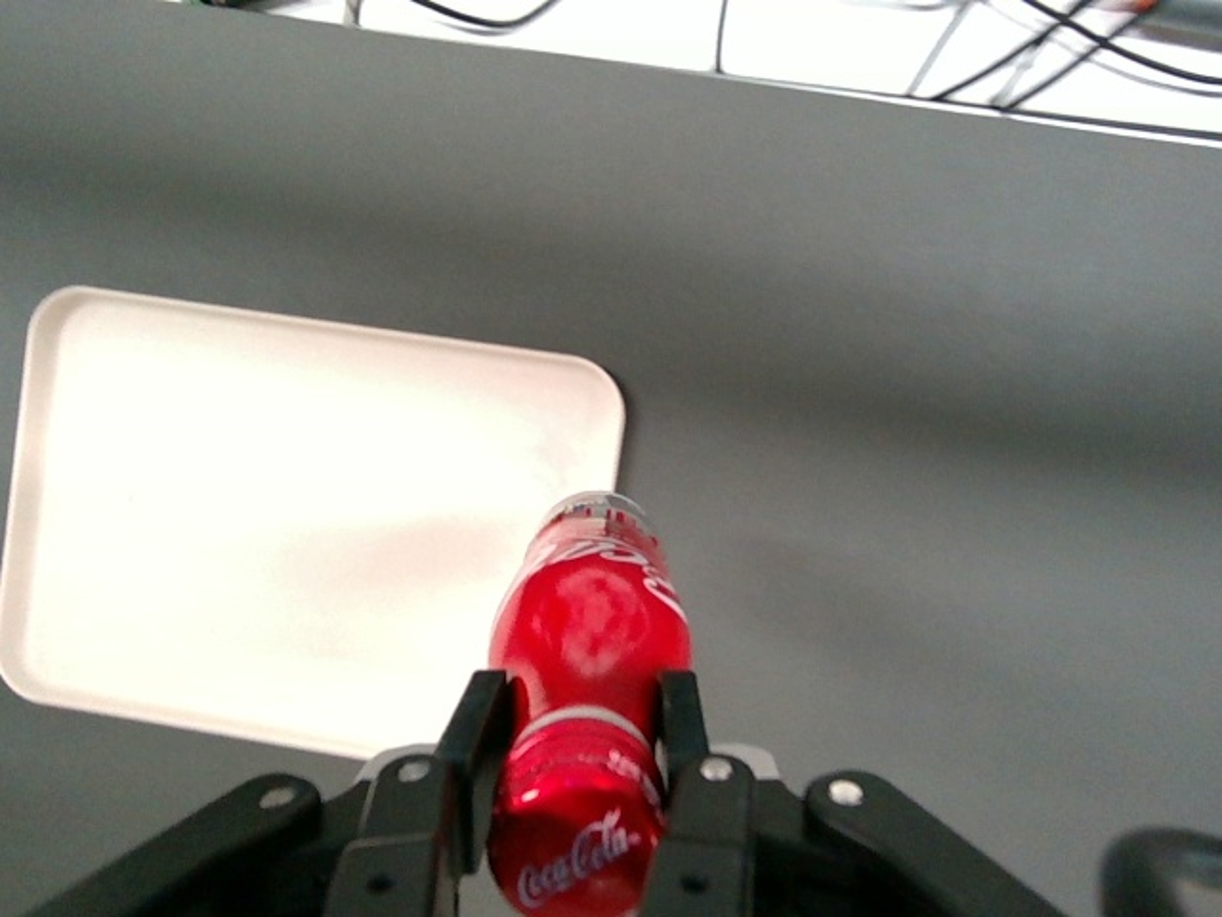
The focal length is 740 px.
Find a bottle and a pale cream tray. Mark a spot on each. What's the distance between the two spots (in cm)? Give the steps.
Bottle: at (583, 660), depth ≈ 13.9 cm
Pale cream tray: at (289, 505), depth ≈ 45.6 cm
Offset across the image ≈ 19.9 cm
Depth offset = 45.6 - 13.9 = 31.7 cm
Distance = √(offset across the image² + depth offset²) = √(19.9² + 31.7²) = 37.4 cm
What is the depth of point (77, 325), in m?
0.459
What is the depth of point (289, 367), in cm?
45.5
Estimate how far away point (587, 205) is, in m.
0.446
